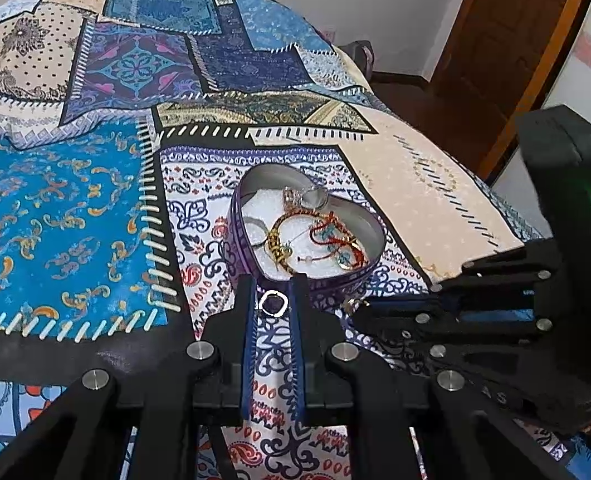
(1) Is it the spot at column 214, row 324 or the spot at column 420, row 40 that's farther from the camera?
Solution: spot at column 420, row 40
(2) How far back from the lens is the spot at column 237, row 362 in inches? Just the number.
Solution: 3.2
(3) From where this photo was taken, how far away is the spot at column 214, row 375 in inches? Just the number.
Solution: 3.0
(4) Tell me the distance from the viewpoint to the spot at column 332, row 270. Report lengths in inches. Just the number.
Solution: 7.8
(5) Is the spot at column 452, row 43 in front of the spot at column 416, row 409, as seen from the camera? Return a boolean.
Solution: false
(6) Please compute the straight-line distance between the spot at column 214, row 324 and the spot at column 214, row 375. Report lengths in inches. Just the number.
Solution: 0.8
